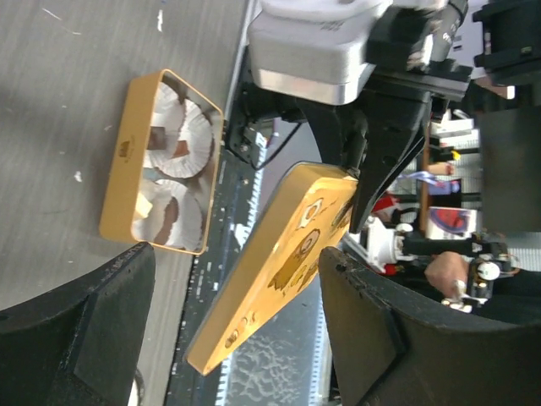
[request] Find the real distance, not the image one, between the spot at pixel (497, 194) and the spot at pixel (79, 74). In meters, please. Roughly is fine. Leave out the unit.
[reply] 3.83
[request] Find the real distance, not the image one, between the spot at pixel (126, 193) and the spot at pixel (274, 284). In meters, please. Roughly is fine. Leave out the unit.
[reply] 0.23
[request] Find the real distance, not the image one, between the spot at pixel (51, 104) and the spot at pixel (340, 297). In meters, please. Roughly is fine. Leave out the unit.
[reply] 0.33
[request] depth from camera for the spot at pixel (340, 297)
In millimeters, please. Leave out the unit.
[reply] 115
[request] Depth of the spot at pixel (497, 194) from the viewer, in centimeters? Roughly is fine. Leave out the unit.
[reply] 346
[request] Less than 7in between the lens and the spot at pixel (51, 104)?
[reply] No
